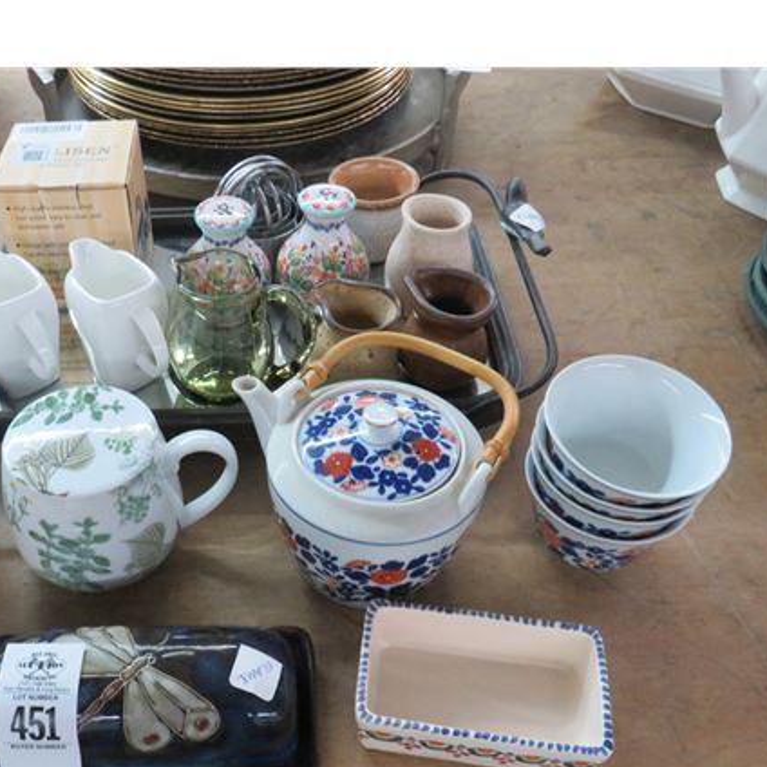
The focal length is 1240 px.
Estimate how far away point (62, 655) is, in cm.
67.8
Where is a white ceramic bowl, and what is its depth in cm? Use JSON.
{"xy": [483, 690], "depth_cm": 72.9}
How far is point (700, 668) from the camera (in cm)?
74.3
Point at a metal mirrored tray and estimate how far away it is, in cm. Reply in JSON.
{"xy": [179, 404], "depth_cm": 83.8}
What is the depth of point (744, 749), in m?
0.710
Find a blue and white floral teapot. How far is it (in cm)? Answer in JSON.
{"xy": [375, 469], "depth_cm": 68.5}
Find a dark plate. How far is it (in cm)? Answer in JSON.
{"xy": [189, 760], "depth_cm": 67.4}
